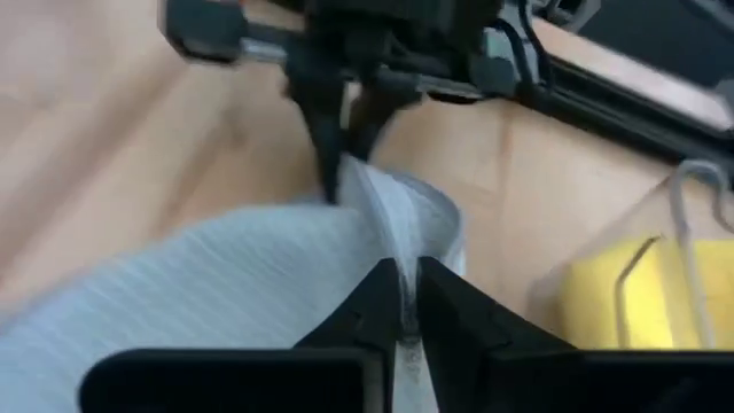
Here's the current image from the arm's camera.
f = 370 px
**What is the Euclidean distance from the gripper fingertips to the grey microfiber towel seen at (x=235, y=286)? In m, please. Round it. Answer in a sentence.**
The gap between the jaw tips and the grey microfiber towel seen at (x=235, y=286) is about 0.10 m.

